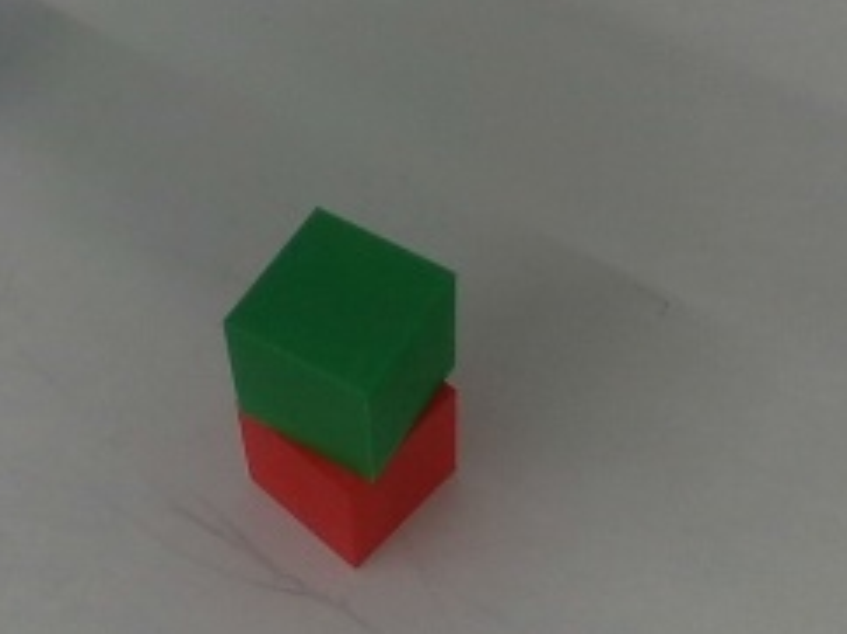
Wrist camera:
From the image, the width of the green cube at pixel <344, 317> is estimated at 6.3 centimetres.
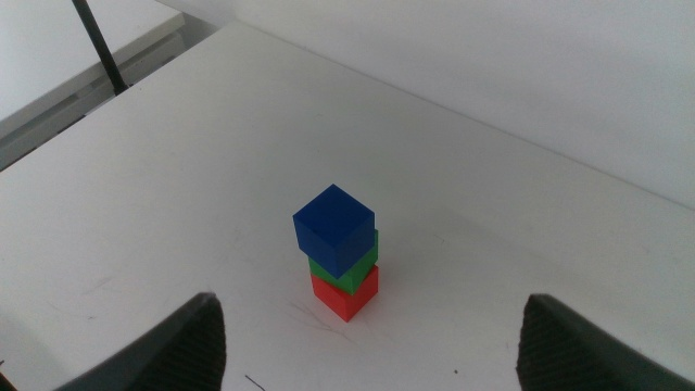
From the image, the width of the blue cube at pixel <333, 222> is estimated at 6.7 centimetres.
